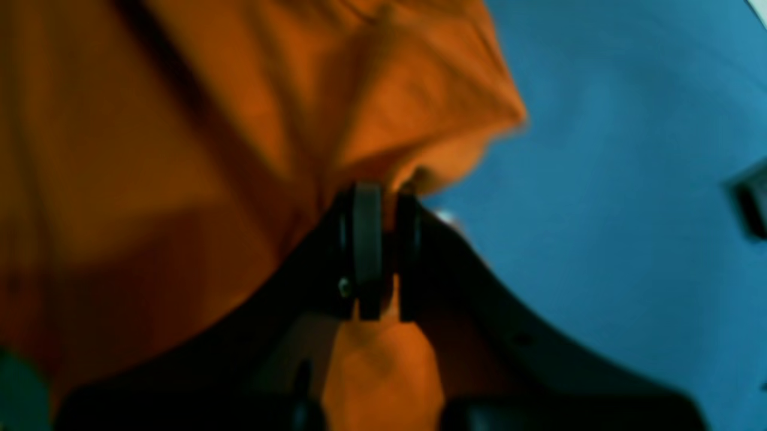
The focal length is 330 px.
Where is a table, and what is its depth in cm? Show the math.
Pixel: (629, 180)
Edges: (454, 215), (736, 215)
Span in the image = 736 - 454 = 282 px
True span: about 16.9 cm
Depth = focal length * true span / span in the image = 330 * 16.9 / 282 = 19.8 cm
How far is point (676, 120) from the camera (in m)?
0.196
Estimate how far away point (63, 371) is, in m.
0.127
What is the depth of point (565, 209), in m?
0.189
